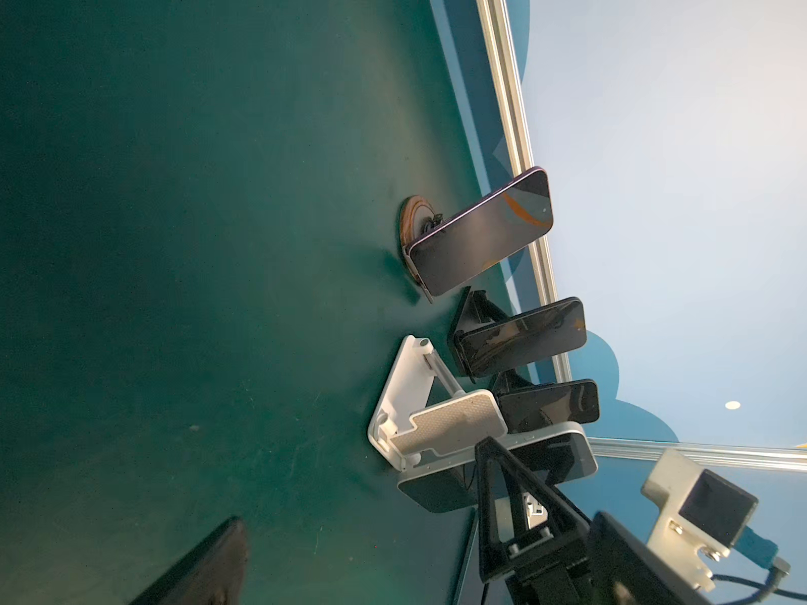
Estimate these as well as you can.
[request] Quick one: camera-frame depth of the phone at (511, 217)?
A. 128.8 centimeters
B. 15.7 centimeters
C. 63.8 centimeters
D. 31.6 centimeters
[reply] D
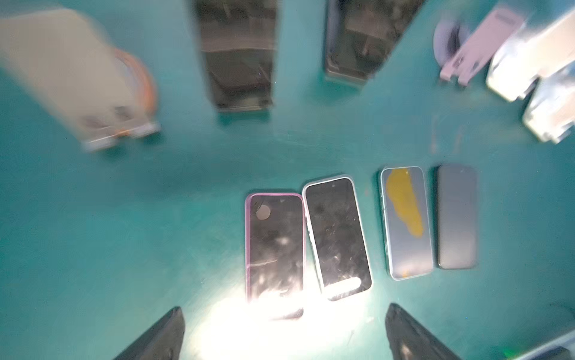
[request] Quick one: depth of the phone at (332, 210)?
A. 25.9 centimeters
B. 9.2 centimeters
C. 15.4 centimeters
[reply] A
